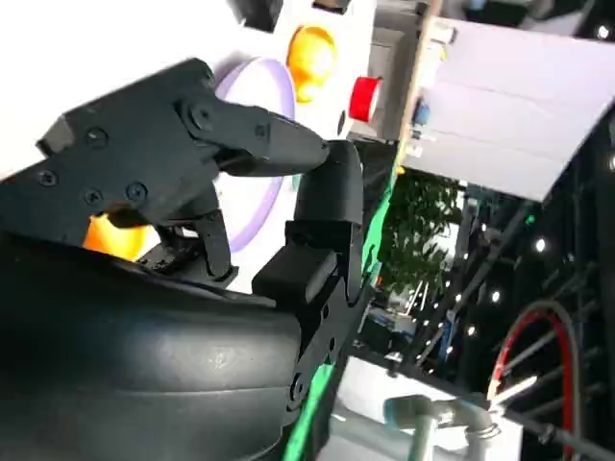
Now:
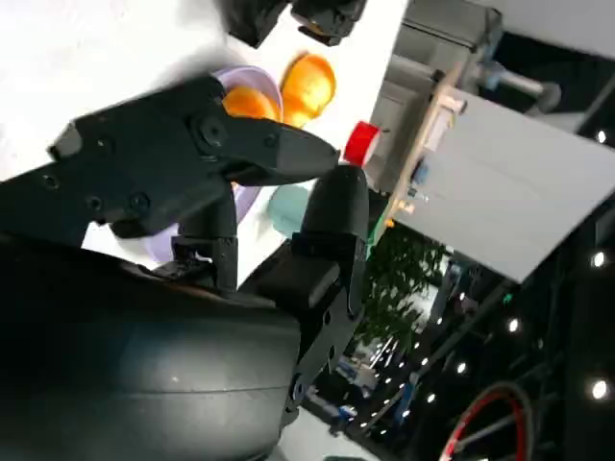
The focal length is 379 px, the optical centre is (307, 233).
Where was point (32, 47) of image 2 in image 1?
[104, 87]
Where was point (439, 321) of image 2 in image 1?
[465, 256]
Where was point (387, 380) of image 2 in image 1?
[425, 323]
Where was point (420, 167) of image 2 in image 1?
[420, 108]
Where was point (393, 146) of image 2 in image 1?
[389, 93]
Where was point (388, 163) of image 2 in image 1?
[387, 112]
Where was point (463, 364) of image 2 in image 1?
[497, 292]
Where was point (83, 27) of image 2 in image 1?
[134, 58]
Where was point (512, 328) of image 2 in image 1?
[540, 248]
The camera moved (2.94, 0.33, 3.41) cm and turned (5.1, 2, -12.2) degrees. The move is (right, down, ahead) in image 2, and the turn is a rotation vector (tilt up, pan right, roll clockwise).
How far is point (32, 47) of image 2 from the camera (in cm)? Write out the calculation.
Match in image 1: (104, 87)
Lens distortion: small
Corrected for the turn = (104, 87) rotated by (-5.1, -2, 12.2) degrees = (126, 82)
Parallax in x = 126 - 32 = 94 px
Pixels from centre = 126 - 307 = -181 px
Depth = (focal length * move right - pixels from centre * move ahead) / parallax = (379 * 2.94 - (-181) * 3.41) / 94 = (1114.26 - (-617.21)) / 94 = 1731.47 / 94 = 18.4 cm
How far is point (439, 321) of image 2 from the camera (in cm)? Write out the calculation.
Match in image 1: (465, 256)
Lens distortion: small
Corrected for the turn = (465, 256) rotated by (-5.1, -2, 12.2) degrees = (440, 321)
Parallax in x = 440 - 439 = 1 px, too small to triangulate
Estimated depth ≈ 484.1 cm
